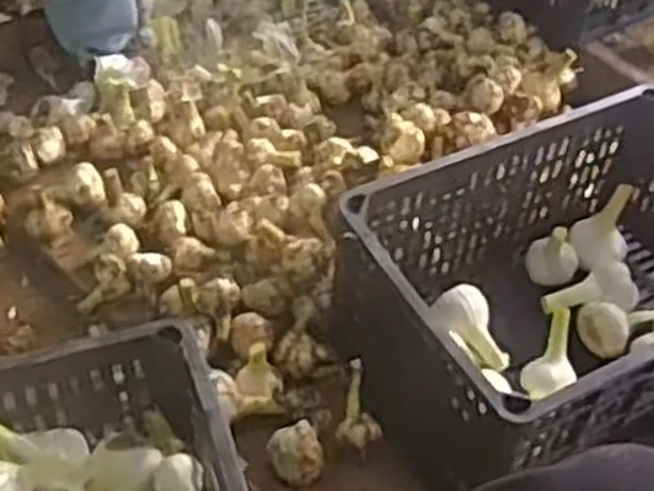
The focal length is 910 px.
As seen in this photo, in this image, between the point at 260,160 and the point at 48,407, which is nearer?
the point at 48,407

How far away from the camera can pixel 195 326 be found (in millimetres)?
1056

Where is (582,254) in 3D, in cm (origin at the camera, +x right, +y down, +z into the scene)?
(31.1, 1.2, 110.2)

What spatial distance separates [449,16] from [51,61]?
0.648 metres

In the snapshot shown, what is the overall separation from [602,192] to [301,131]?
0.428 m

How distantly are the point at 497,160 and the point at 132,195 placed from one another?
49.6 centimetres

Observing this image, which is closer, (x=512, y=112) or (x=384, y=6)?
(x=512, y=112)

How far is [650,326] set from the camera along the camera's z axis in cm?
105.6

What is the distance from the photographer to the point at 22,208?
1229 mm

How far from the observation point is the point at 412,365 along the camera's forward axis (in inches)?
38.01

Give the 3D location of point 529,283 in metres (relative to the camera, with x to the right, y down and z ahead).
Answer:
(0.249, 0.047, 1.112)

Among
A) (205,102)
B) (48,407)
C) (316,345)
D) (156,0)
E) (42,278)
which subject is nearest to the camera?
(48,407)

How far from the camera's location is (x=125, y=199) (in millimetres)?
1229

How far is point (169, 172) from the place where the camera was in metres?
1.248

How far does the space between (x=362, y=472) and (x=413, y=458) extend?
0.183 feet

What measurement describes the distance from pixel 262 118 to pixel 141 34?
306 millimetres

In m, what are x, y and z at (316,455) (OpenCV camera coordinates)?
(-0.010, 0.210, 0.936)

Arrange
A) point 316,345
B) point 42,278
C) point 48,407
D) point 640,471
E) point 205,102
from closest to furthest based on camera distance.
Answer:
point 640,471 < point 48,407 < point 316,345 < point 42,278 < point 205,102

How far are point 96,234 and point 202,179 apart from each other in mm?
154

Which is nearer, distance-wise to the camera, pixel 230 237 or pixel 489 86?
pixel 230 237

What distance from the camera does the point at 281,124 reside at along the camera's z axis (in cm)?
131.8

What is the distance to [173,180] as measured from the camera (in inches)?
48.72

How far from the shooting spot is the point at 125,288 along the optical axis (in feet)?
3.637
